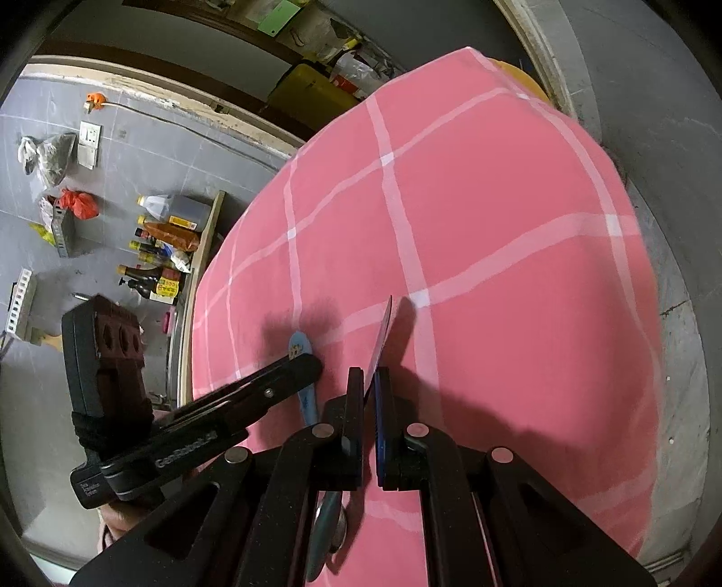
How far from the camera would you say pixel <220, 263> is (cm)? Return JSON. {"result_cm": 31.6}
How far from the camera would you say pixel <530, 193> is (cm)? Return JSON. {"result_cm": 8.4}
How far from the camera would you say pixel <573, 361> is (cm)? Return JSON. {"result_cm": 6.5}
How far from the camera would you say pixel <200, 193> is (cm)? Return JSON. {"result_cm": 68.3}
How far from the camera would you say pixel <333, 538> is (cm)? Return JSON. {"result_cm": 10.0}
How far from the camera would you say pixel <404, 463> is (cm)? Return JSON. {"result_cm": 6.7}
